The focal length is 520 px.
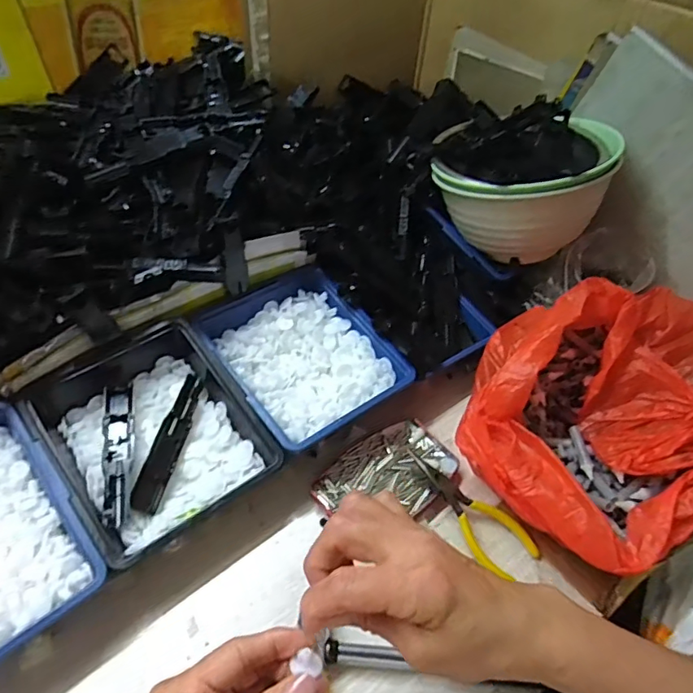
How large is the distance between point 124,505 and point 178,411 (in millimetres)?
86

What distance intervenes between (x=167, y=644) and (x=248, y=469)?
132mm

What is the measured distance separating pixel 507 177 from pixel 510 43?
203 mm

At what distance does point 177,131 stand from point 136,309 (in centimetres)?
17.2

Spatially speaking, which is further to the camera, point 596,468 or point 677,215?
point 677,215

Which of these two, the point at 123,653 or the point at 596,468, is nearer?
the point at 123,653

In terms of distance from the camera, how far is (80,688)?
346 millimetres

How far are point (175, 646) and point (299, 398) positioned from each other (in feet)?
0.687

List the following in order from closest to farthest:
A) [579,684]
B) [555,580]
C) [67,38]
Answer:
[579,684]
[555,580]
[67,38]

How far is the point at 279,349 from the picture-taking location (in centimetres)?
49.4

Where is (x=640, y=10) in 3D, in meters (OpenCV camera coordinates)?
(0.265, -0.303, 0.470)

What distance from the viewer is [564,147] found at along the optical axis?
0.501 meters

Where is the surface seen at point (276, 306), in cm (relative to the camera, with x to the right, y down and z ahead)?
(-7.0, -4.0, 51.7)

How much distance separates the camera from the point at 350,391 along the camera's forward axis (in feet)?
1.531

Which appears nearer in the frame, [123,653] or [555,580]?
[123,653]

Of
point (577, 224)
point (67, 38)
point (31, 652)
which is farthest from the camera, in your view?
point (67, 38)

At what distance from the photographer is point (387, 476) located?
1.509ft

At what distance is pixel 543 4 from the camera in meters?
0.507

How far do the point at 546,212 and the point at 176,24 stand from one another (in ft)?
1.475

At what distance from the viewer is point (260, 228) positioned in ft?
1.607

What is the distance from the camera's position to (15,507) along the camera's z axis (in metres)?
0.366

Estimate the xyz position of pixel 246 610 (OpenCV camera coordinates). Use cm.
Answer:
(-7.4, 19.3, 38.2)

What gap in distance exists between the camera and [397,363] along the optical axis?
485mm
